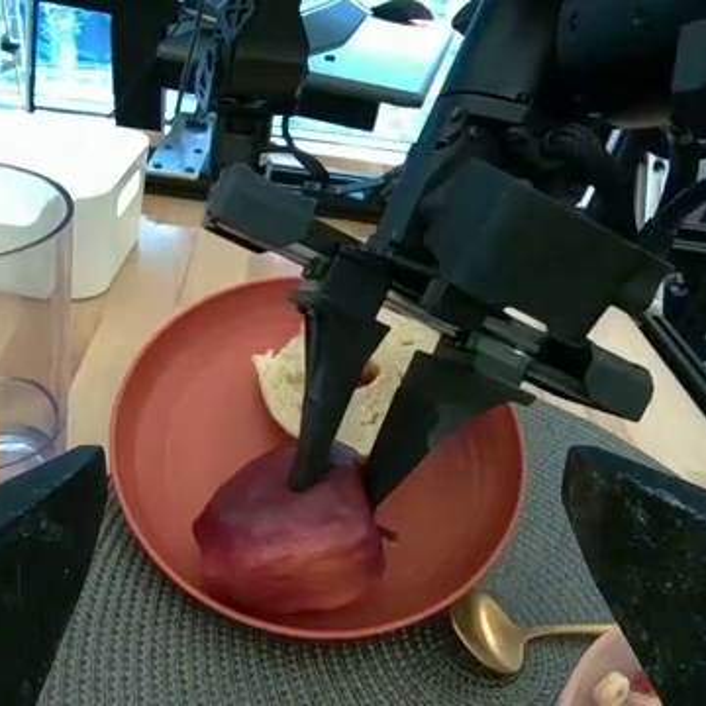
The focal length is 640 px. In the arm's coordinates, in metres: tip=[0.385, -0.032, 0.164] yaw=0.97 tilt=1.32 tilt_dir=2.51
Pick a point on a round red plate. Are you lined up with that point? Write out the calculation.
Round red plate: at (169, 410)
Spot straight below the gripper: below the picture
Error right in the picture ≈ -0.046 m
Error up in the picture ≈ 0.191 m
Picture right, in the arm's axes = (cos(yaw), sin(yaw)) = (cos(0.97), sin(0.97)) = (0.565, 0.825)
Picture up, in the arm's axes = (-sin(yaw), cos(yaw)) = (-0.825, 0.565)
Move = error right × picture right + error up × picture up = -0.046 × (0.565, 0.825) + 0.191 × (-0.825, 0.565) = (-0.184, 0.070) m
Target = tip + move = (0.385, -0.032) + (-0.184, 0.070) = (0.201, 0.038) m
Length of the move = √((-0.184)² + 0.070²) = 0.197 m
Lined up (within 0.02 m)? 0.197 ≥ 0.02, so no
